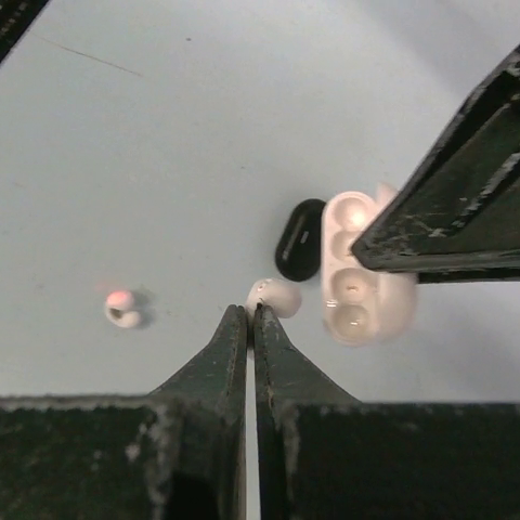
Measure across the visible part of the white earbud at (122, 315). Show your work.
Actual span ≈ 2.8 cm
Edge pixels: (115, 292), (127, 328)
Apparent span = √((127 - 115)² + (328 - 292)²) = 38 px
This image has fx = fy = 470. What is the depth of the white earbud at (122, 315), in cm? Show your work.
Depth = focal length × actual span / apparent span = 470 × 2.8 / 38 = 34.6 cm
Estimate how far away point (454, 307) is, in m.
0.439
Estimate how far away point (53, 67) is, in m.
0.313
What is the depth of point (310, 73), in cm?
37.1
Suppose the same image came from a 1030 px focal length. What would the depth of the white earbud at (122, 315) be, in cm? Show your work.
Depth = focal length × actual span / apparent span = 1030 × 2.8 / 38 = 75.9 cm
